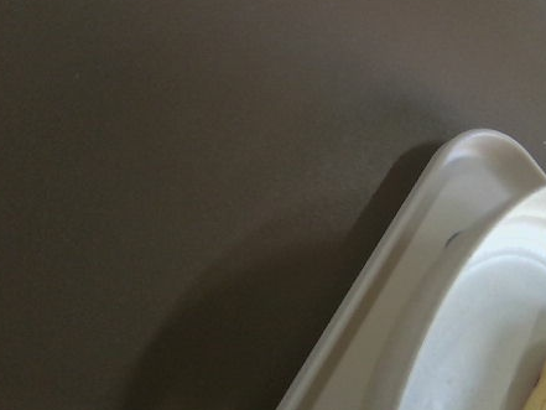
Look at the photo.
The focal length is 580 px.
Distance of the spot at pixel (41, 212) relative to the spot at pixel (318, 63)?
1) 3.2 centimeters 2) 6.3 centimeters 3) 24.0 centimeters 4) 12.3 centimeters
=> 4
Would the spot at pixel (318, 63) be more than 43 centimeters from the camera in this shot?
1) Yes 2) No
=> 2
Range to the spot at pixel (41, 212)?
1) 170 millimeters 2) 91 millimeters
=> 1
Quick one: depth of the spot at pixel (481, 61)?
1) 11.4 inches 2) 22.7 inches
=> 1
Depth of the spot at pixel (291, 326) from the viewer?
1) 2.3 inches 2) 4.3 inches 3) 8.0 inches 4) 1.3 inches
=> 3
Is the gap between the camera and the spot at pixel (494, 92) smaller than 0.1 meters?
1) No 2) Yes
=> 1
